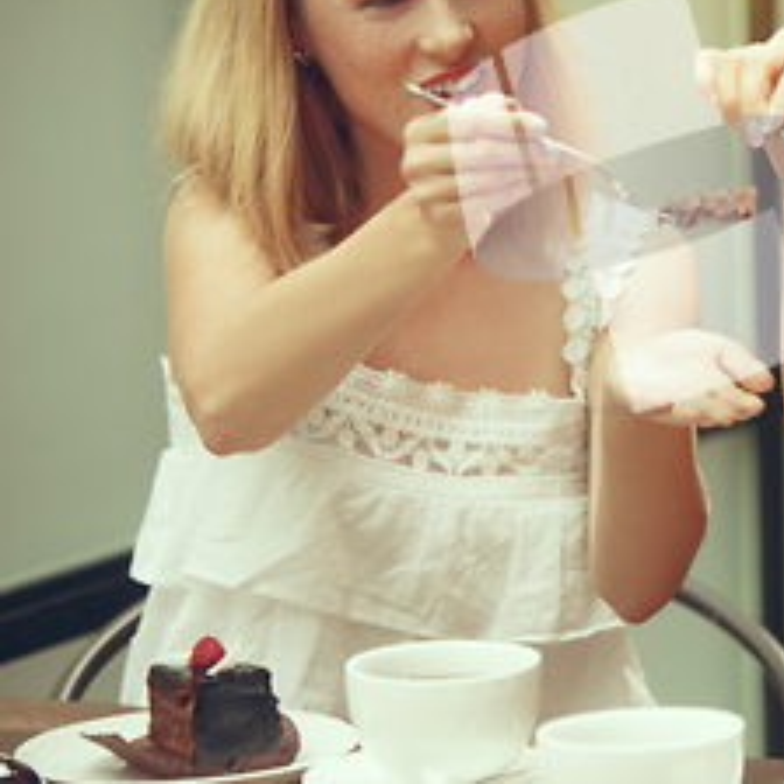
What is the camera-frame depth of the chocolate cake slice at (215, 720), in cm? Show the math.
Edges: (150, 714), (280, 714)
Real span across the view ~ 6.1 cm
Apparent span = 280 - 150 = 130 px
Focal length ~ 4410 px
Distance = focal length * real span / apparent span = 4410 * 6.1 / 130 = 206.9 cm
